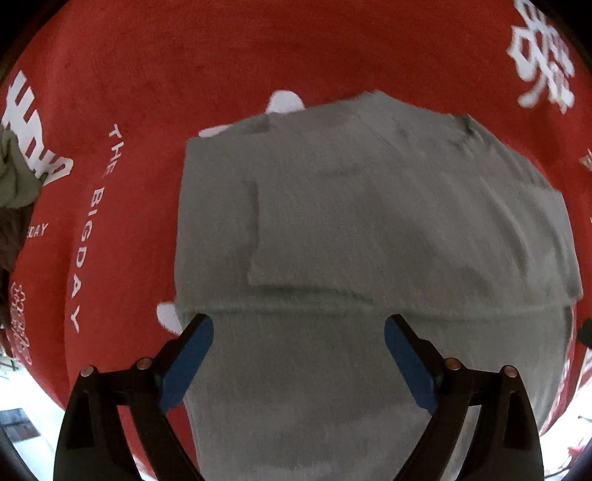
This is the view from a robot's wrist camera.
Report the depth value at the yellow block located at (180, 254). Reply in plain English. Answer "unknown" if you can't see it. unknown
